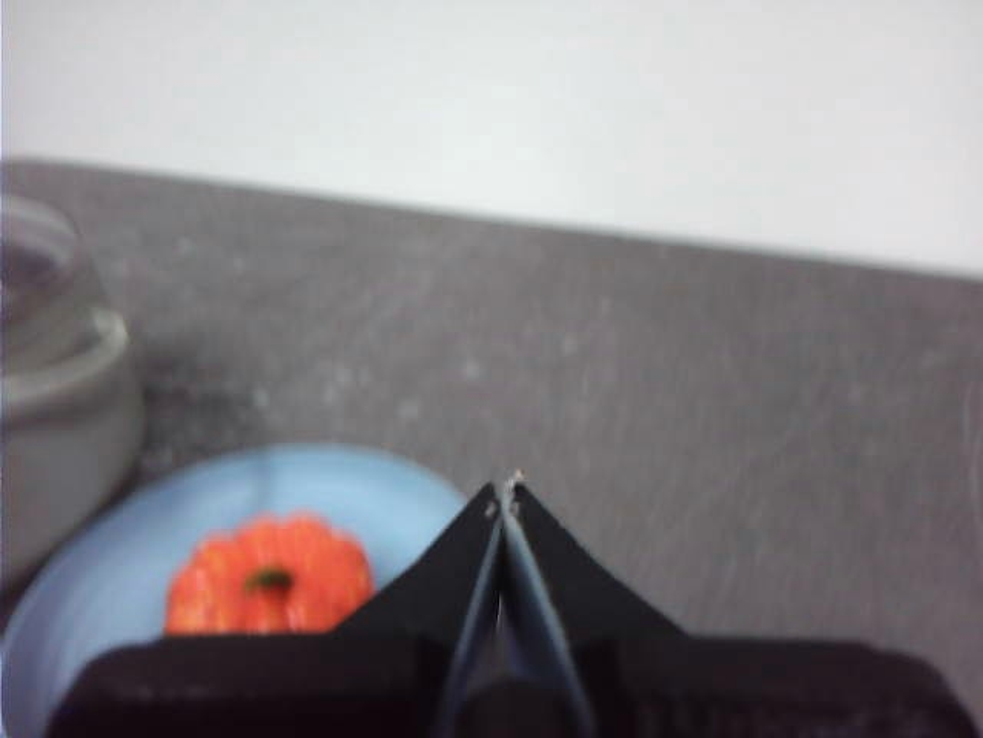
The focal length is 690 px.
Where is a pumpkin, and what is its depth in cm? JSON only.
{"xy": [292, 575], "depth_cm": 26.9}
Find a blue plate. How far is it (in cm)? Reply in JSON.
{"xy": [97, 600], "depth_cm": 31.7}
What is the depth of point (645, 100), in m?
0.712
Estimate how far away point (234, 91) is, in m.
0.825
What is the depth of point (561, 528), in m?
0.106
